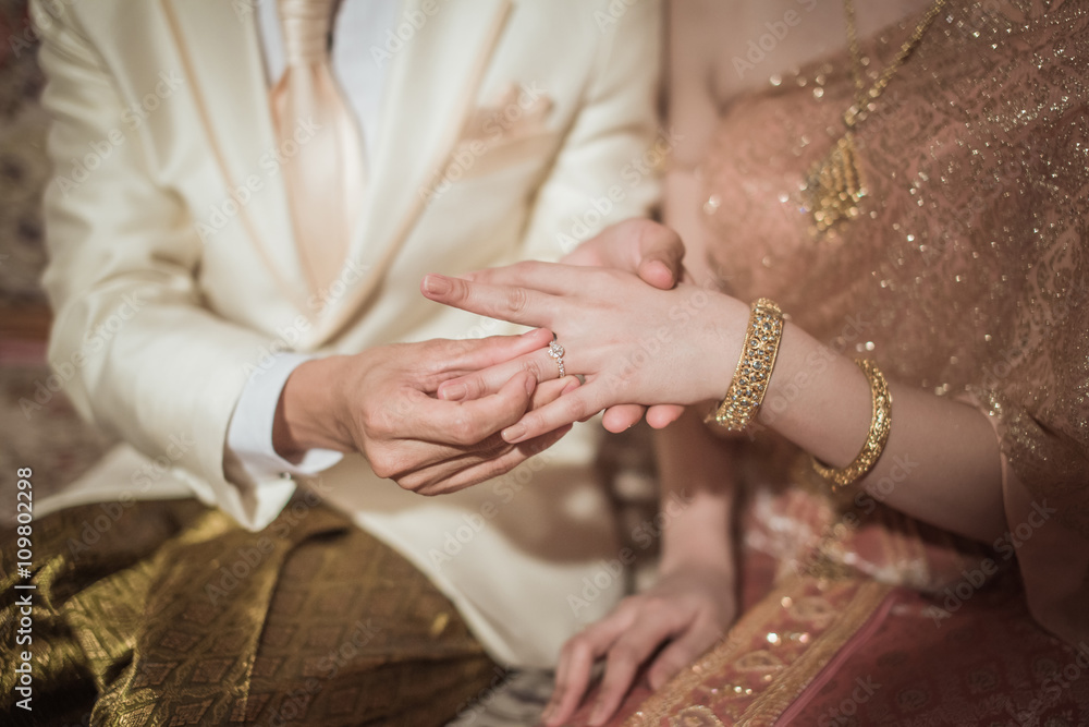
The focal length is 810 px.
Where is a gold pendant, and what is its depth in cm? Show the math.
Pixel: (833, 186)
Edges: (819, 234), (848, 131)
Apparent size = √((848 - 819)² + (234 - 131)²) = 107 px
Actual size ≈ 6.2 cm
Depth = focal length · actual size / apparent size = 810 · 6.2 / 107 = 46.9 cm
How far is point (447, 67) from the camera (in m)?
0.49
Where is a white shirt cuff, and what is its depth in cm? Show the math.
Pixel: (260, 426)
Edges: (261, 366), (277, 476)
Apparent size = √((277 - 261)² + (476 - 366)²) = 111 px
Actual size ≈ 6.2 cm
Depth = focal length · actual size / apparent size = 810 · 6.2 / 111 = 45.2 cm
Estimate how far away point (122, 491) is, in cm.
51.1
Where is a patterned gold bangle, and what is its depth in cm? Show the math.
Pixel: (751, 367)
Edges: (730, 429), (773, 303)
Apparent size = √((773 - 730)² + (429 - 303)²) = 133 px
Actual size ≈ 6.5 cm
Depth = focal length · actual size / apparent size = 810 · 6.5 / 133 = 39.6 cm
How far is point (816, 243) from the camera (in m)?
0.48
